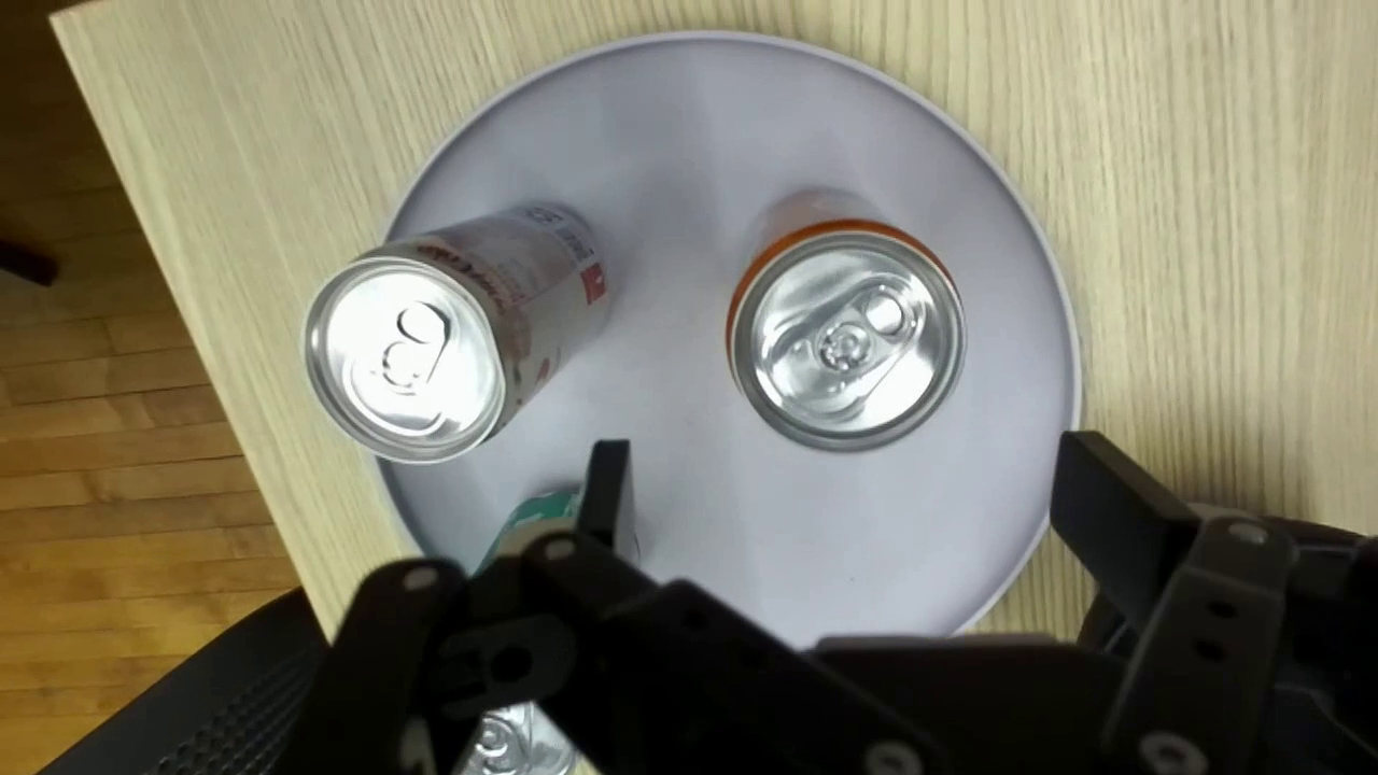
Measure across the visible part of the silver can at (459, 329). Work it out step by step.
True size ≈ 5.3 cm
Opposite edges: (427, 234), (494, 433)
Size in the image = sqrt((494 - 427)^2 + (433 - 234)^2) = 210 px
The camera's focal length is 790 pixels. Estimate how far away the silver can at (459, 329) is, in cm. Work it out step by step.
Distance from the camera = focal length * true size / size in the image = 790 * 5.3 / 210 = 19.9 cm
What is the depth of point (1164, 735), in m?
0.070
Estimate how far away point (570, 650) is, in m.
0.109
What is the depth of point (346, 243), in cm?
30.2
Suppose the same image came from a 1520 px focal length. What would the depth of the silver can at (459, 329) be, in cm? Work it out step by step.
Distance from the camera = focal length * true size / size in the image = 1520 * 5.3 / 210 = 38.4 cm
